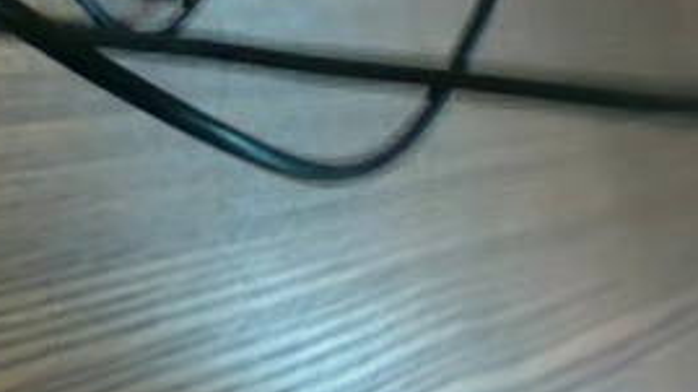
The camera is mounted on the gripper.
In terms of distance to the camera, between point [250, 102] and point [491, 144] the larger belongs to point [491, 144].
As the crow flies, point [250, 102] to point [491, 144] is 128 mm.
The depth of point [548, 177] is 391 mm.
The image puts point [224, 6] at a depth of 245 mm.
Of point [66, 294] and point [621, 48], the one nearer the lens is point [66, 294].
